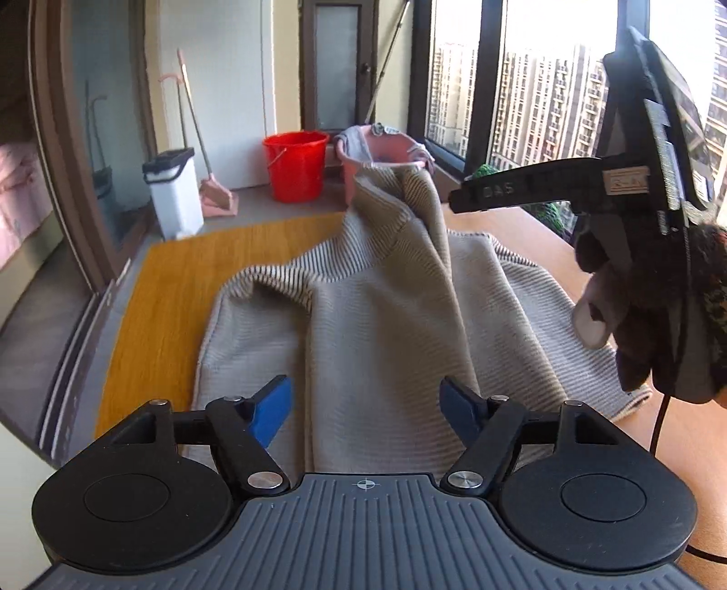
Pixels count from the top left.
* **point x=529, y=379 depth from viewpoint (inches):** 8
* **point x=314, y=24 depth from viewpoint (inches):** 53
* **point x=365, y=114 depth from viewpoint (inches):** 69
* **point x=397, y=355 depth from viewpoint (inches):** 9
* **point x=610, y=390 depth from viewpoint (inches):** 8
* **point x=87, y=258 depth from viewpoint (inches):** 35
